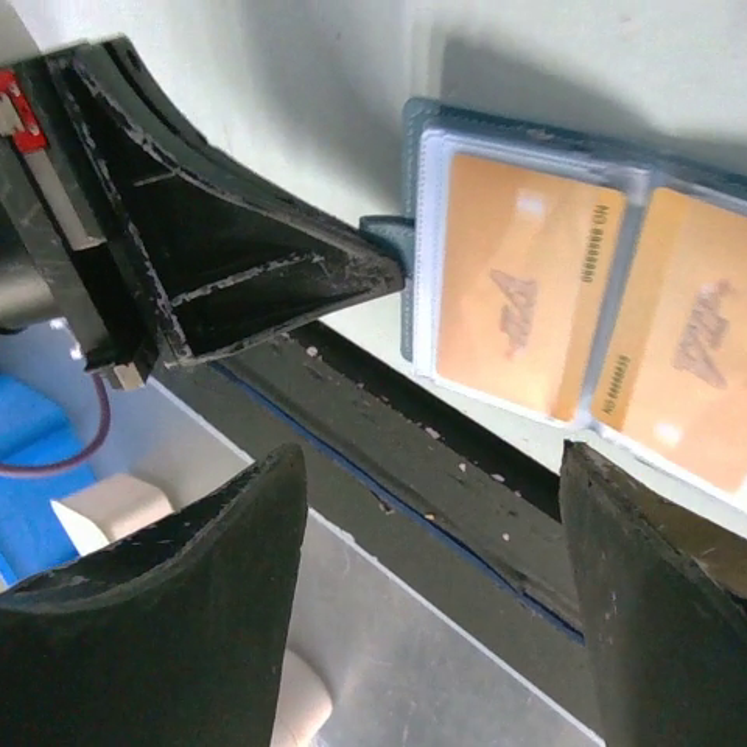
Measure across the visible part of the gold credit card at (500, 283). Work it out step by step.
Actual size ~ 5.4 cm
Opposite edges: (443, 270), (599, 306)
Apparent size = sqrt((599 - 443)**2 + (306 - 270)**2) = 160 px
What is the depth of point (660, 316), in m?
0.196
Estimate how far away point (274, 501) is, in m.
0.116
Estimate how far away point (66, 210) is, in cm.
18.9
